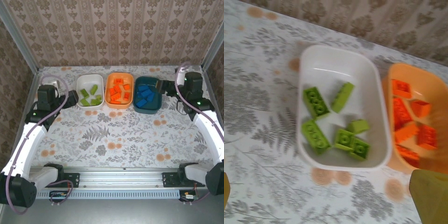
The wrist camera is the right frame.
1. My fingers vs the white tub at pixel column 335, row 68: how far apart, left to right? Report lengths in centimeters. Roughly is fine.
right by 4
2. Estimate the left/right move needed to align the gripper with the orange tub at pixel column 445, row 100. Report lengths in centimeters. Roughly is fine.
right by 30
3. Tell me the distance between the camera and the white tub at pixel column 335, row 68. Report lengths in centimeters. Roughly is fine.
41
4. Looking at this photo, what's the depth of the orange tub at pixel column 445, row 100? Report lengths in centimeters. Roughly is fine.
42
